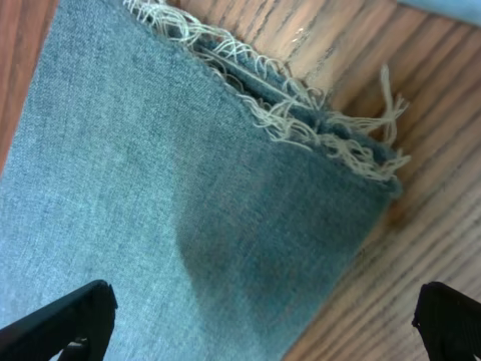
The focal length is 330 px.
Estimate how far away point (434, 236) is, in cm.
11.6
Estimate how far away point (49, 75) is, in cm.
13.3
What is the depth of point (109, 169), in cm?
14.0
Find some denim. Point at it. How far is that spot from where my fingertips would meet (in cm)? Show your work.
Where the fingertips would meet: at (265, 298), depth ~ 9.5 cm
Denim: at (160, 199), depth ~ 13.6 cm
Ahead = object depth - fingertip depth = 13.6 - 9.5 = 4.1 cm
Right of the fingertips ~ -4.4 cm
Down from the fingertips ~ -2.6 cm
Straight-line distance = sqrt(ahead**2 + right**2 + down**2) = sqrt(4.1**2 + (-4.4)**2 + (-2.6)**2) = 6.6 cm
